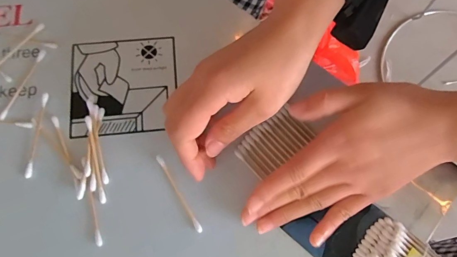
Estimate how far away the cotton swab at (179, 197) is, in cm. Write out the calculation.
Opposite edges: (157, 155), (201, 232)
True size ≈ 7.2 cm
Size in pixels = √((201 - 157)² + (232 - 155)²) = 89 px
Focal length ≈ 330 px
Depth = focal length · true size / size in pixels = 330 · 7.2 / 89 = 26.7 cm
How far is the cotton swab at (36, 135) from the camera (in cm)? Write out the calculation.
Opposite edges: (44, 92), (25, 178)
True size ≈ 7.3 cm
Size in pixels = √((44 - 25)² + (178 - 92)²) = 88 px
Depth = focal length · true size / size in pixels = 330 · 7.3 / 88 = 27.4 cm
